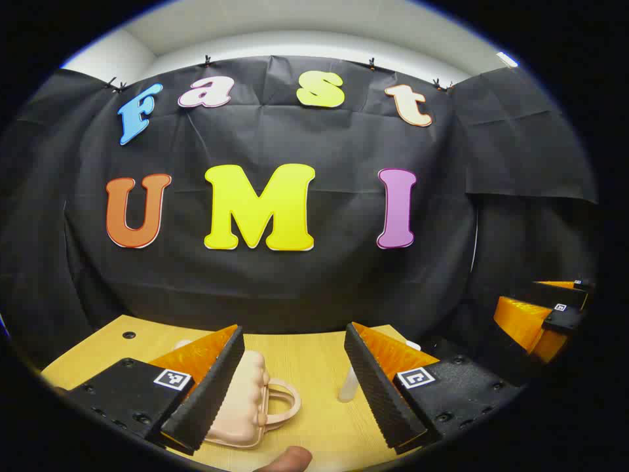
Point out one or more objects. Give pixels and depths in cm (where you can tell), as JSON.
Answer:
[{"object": "wooden table", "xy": [300, 367], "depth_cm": 47.2}, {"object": "pink suitcase", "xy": [247, 406]}]

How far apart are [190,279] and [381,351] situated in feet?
2.092

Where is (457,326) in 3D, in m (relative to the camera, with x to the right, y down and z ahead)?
(0.591, 0.409, 0.623)

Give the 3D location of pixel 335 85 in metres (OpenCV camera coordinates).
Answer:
(0.098, -0.681, 0.619)

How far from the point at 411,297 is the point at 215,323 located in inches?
27.85

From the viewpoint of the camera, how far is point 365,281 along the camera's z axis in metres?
0.662

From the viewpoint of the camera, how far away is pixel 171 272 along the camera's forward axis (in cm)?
54.7

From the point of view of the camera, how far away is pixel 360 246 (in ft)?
2.118

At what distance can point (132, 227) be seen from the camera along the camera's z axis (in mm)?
517

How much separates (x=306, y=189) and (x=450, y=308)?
784 millimetres

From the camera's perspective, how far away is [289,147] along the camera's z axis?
0.601 metres

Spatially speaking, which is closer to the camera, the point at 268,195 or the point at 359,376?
the point at 359,376

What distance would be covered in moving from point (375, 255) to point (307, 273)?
0.229 meters

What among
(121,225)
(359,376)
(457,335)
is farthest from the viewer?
(457,335)

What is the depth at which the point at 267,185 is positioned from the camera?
594mm

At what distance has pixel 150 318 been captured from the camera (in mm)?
534

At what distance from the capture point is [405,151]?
0.658m
